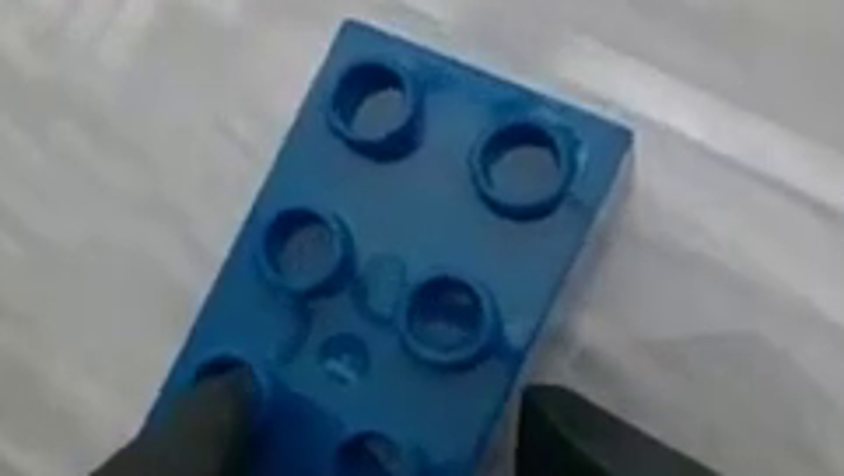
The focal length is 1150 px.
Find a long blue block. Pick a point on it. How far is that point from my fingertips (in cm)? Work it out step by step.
Where the fingertips would meet: pixel (389, 438), depth ≈ 10.9 cm
Long blue block: pixel (432, 201), depth ≈ 10.9 cm
Ahead = object depth − fingertip depth = 10.9 − 10.9 = 0.0 cm
Right of the fingertips ≈ 0.4 cm
Down from the fingertips ≈ -2.3 cm
Straight-line distance = √(ahead² + right² + down²) = √(0.0² + 0.4² + (-2.3)²) = 2.3 cm
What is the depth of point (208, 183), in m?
0.143
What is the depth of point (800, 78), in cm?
12.4
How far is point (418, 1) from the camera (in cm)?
13.9
